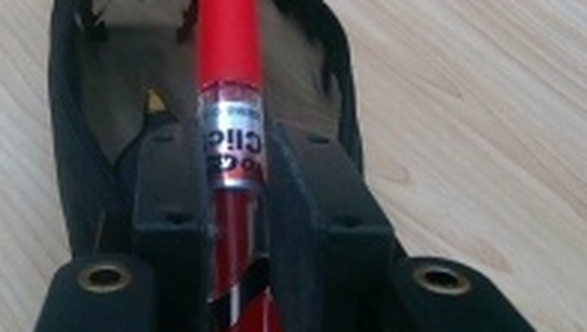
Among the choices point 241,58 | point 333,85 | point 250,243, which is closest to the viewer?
point 250,243

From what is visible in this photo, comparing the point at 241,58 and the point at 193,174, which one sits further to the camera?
the point at 241,58

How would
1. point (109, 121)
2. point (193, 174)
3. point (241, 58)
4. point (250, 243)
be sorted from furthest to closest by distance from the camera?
point (109, 121) → point (241, 58) → point (250, 243) → point (193, 174)

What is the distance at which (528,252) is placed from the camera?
28.2 cm

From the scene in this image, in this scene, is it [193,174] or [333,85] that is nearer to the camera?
[193,174]

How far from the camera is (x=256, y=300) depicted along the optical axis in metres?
0.10

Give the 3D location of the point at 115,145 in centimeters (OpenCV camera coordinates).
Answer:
(-7.1, -0.8, 25.4)

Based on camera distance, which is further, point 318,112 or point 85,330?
point 318,112

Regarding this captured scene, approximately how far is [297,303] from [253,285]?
21 millimetres

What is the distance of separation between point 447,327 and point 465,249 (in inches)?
8.36

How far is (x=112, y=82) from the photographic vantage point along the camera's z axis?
0.898 feet

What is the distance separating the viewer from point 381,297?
78 mm

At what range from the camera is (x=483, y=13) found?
37.6 cm

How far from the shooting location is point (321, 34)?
0.21 metres

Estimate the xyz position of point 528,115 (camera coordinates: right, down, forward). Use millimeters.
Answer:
(109, -24, 334)

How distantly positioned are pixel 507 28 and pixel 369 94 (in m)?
0.11

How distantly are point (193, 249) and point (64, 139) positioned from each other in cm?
10.6

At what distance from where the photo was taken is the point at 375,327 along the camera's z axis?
0.262 ft

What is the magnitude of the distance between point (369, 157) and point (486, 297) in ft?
0.71

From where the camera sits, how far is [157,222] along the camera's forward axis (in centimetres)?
7.6

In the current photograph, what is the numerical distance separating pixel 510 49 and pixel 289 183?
0.30 metres

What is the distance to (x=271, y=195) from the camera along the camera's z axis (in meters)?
0.11

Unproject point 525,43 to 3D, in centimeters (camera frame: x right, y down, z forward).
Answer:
(11.9, -6.5, 36.9)
